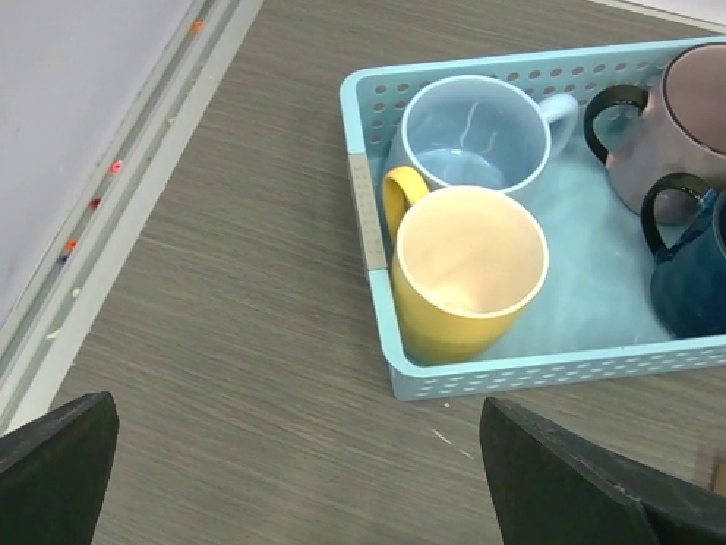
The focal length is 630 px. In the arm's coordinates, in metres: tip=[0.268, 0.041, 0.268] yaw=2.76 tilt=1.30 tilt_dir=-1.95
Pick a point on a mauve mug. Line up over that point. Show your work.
Mauve mug: at (723, 110)
Spot straight below the gripper: (304, 535)
Gap right in the picture: about 0.260 m
Gap up in the picture: about 0.239 m
Picture right, in the arm's axes = (cos(yaw), sin(yaw)) = (cos(2.76), sin(2.76)) = (-0.928, 0.372)
Picture up, in the arm's axes = (-sin(yaw), cos(yaw)) = (-0.372, -0.928)
Move = gap right * picture right + gap up * picture up = 0.260 * (-0.928, 0.372) + 0.239 * (-0.372, -0.928) = (-0.330, -0.125) m
Target = tip + move = (0.268, 0.041) + (-0.330, -0.125) = (-0.062, -0.084) m
Distance to move = sqrt((-0.330)^2 + (-0.125)^2) = 0.353 m
Lined up already (within 0.02 m)? 0.353 >= 0.02, so no
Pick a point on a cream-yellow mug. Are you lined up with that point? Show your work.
Cream-yellow mug: at (469, 235)
Spot straight below the gripper: (304, 535)
Gap right in the picture: about 0.091 m
Gap up in the picture: about 0.146 m
Picture right, in the arm's axes = (cos(yaw), sin(yaw)) = (cos(2.76), sin(2.76)) = (-0.928, 0.372)
Picture up, in the arm's axes = (-sin(yaw), cos(yaw)) = (-0.372, -0.928)
Move = gap right * picture right + gap up * picture up = 0.091 * (-0.928, 0.372) + 0.146 * (-0.372, -0.928) = (-0.139, -0.102) m
Target = tip + move = (0.268, 0.041) + (-0.139, -0.102) = (0.129, -0.061) m
Distance to move = sqrt((-0.139)^2 + (-0.102)^2) = 0.172 m
Lined up (within 0.02 m)? 0.172 >= 0.02, so no
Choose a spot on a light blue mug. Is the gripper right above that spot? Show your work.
Light blue mug: at (477, 138)
Spot straight below the gripper: (304, 535)
Gap right in the picture: about 0.117 m
Gap up in the picture: about 0.248 m
Picture right, in the arm's axes = (cos(yaw), sin(yaw)) = (cos(2.76), sin(2.76)) = (-0.928, 0.372)
Picture up, in the arm's axes = (-sin(yaw), cos(yaw)) = (-0.372, -0.928)
Move = gap right * picture right + gap up * picture up = 0.117 * (-0.928, 0.372) + 0.248 * (-0.372, -0.928) = (-0.201, -0.187) m
Target = tip + move = (0.268, 0.041) + (-0.201, -0.187) = (0.067, -0.146) m
Distance to move = sqrt((-0.201)^2 + (-0.187)^2) = 0.275 m
Lined up (within 0.02 m)? 0.275 >= 0.02, so no
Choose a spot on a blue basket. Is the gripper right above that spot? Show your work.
Blue basket: at (580, 333)
Spot straight below the gripper: (304, 535)
Gap right in the picture: about 0.185 m
Gap up in the picture: about 0.128 m
Picture right, in the arm's axes = (cos(yaw), sin(yaw)) = (cos(2.76), sin(2.76)) = (-0.928, 0.372)
Picture up, in the arm's axes = (-sin(yaw), cos(yaw)) = (-0.372, -0.928)
Move = gap right * picture right + gap up * picture up = 0.185 * (-0.928, 0.372) + 0.128 * (-0.372, -0.928) = (-0.219, -0.050) m
Target = tip + move = (0.268, 0.041) + (-0.219, -0.050) = (0.049, -0.009) m
Distance to move = sqrt((-0.219)^2 + (-0.050)^2) = 0.225 m
Lined up (within 0.02 m)? 0.225 >= 0.02, so no
